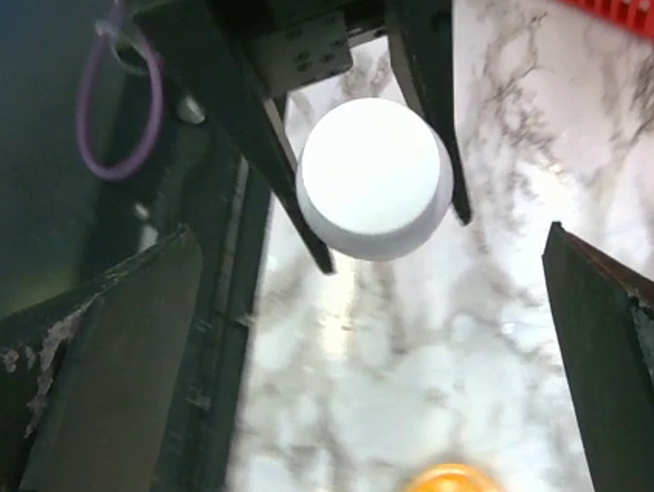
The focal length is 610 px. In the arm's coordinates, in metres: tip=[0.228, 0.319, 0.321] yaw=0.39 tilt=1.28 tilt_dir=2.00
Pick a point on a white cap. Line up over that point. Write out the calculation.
White cap: at (375, 173)
Spot straight below the gripper: (444, 366)
Offset right in the picture ≈ 0.000 m
Offset up in the picture ≈ 0.024 m
Picture right, in the arm's axes = (cos(yaw), sin(yaw)) = (cos(0.39), sin(0.39)) = (0.925, 0.380)
Picture up, in the arm's axes = (-sin(yaw), cos(yaw)) = (-0.380, 0.925)
Move = offset right × picture right + offset up × picture up = 0.000 × (0.925, 0.380) + 0.024 × (-0.380, 0.925) = (-0.009, 0.022) m
Goal = tip + move = (0.228, 0.319) + (-0.009, 0.022) = (0.219, 0.341) m
Distance to move = √((-0.009)² + 0.022²) = 0.024 m
Lined up already (within 0.02 m)? 0.024 ≥ 0.02, so no
